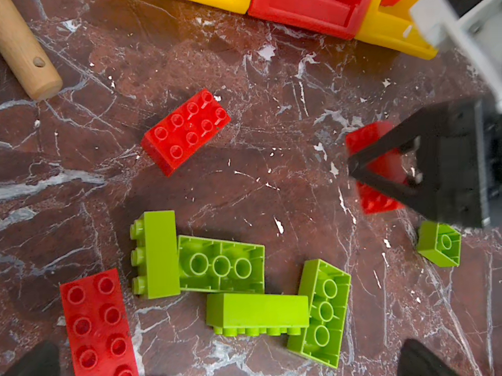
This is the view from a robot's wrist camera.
With y measured downward from the top of the image, whose center has the higher y number, the wooden handle located at (10,30) or the flat red eight-stud brick located at (100,339)? Return JSON.
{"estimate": "the flat red eight-stud brick"}
From the camera's view, which side of the small lime green plastic brick located at (439,243) should I push, right or left, to slide it away from the flat red eight-stud brick located at (100,339)? Return JSON.
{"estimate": "left"}
If the loose red two-by-four brick located at (185,130) and the wooden handle located at (10,30) were swept rightward together in the camera's view, which of the loose red two-by-four brick located at (185,130) or the wooden handle located at (10,30) would be at the back, liable to be bumped from behind? Return JSON.
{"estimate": "the wooden handle"}
An instruction says 'move ___ from the wooden handle located at (10,30) to reach the small lime green plastic brick located at (439,243)' in the camera's view. Which word would make it wrong, right or left? Return JSON.
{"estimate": "left"}
Seen from the wrist camera, should the robot steer its gripper left or right to retreat from the flat red eight-stud brick located at (100,339)? Return JSON.
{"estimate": "right"}
